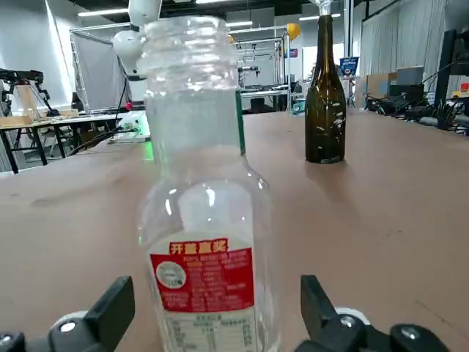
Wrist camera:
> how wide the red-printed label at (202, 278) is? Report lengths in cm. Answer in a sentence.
In reality, the red-printed label at (202, 278) is 3.9 cm wide.
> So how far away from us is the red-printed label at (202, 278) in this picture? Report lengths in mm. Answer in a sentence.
Looking through the camera, the red-printed label at (202, 278) is about 112 mm away.
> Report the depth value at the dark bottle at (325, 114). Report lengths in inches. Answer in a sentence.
From the viewpoint of this photo, the dark bottle at (325, 114) is 23.2 in away.
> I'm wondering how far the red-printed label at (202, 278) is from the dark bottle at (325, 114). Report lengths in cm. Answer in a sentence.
The 3D distance between the dark bottle at (325, 114) and the red-printed label at (202, 278) comes to 54.6 cm.
